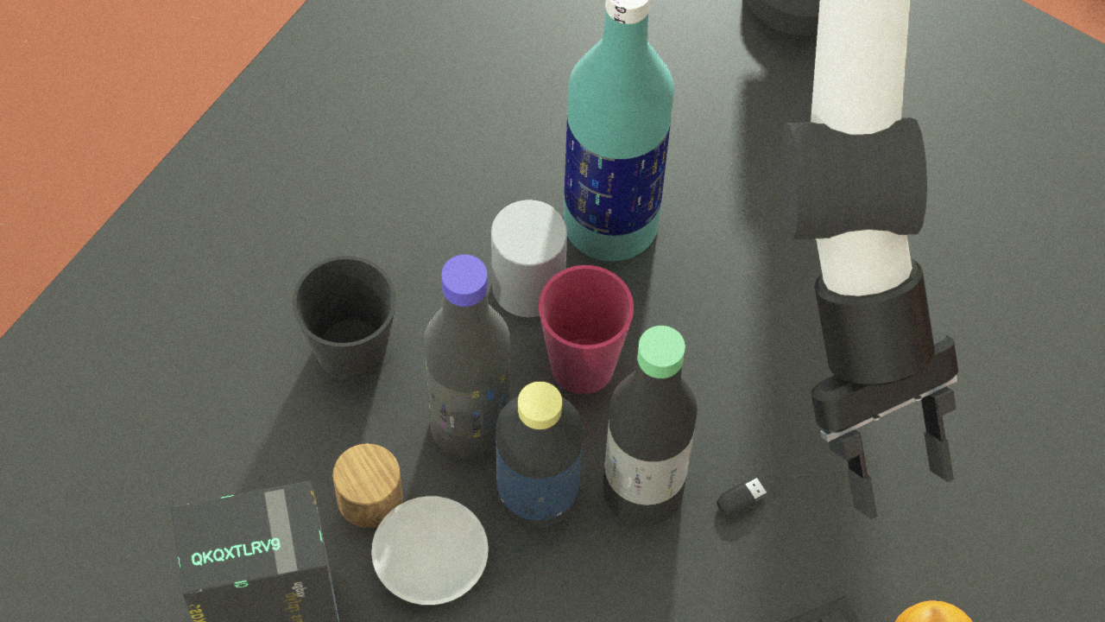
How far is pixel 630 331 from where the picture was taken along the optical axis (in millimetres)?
1673

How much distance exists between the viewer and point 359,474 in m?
1.564

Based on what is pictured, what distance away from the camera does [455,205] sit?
1.724 meters

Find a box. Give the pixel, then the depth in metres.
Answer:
(255, 557), 1.400 metres

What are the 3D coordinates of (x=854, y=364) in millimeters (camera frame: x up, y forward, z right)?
(-35, 1420, 198)

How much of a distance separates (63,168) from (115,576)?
0.997m

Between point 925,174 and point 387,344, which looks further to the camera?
point 387,344

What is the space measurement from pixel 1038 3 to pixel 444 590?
1.356 meters

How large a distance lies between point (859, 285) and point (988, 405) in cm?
29.7

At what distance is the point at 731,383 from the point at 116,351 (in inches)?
18.51

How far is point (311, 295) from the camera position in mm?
1620

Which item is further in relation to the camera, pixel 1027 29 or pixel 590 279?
pixel 1027 29

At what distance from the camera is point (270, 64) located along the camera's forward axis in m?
1.785

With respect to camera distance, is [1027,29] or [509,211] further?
[1027,29]

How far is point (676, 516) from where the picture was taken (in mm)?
1600

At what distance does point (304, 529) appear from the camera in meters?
1.410

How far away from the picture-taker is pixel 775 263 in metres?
1.703

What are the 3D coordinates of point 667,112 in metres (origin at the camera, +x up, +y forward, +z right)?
(0.142, 1.551, 0.082)
